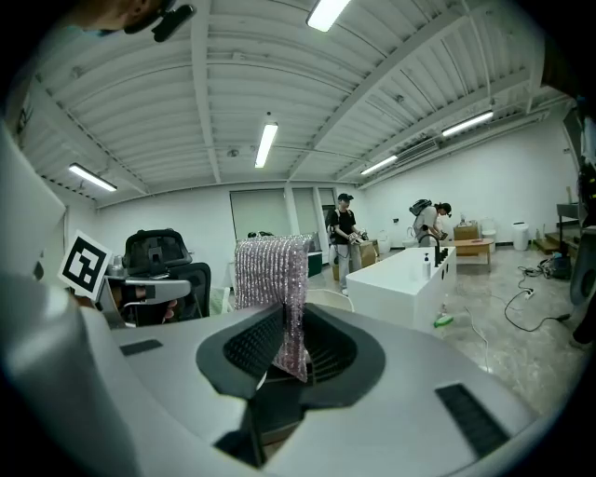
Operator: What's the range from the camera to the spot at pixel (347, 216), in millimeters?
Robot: 2161
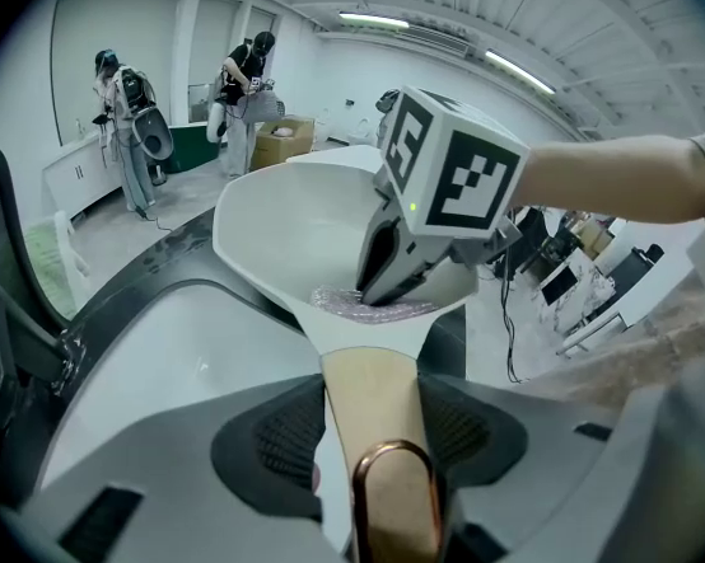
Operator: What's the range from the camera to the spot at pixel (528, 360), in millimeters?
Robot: 1173
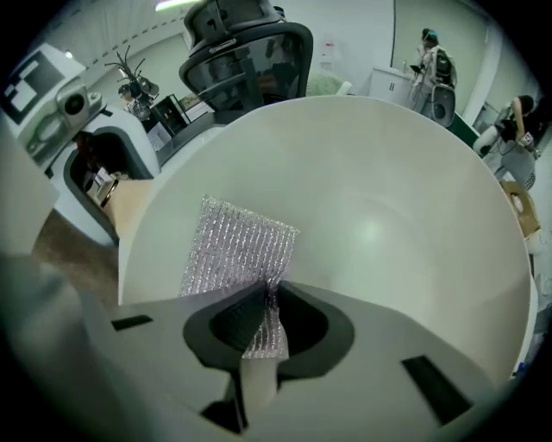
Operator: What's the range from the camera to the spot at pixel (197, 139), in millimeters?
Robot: 371
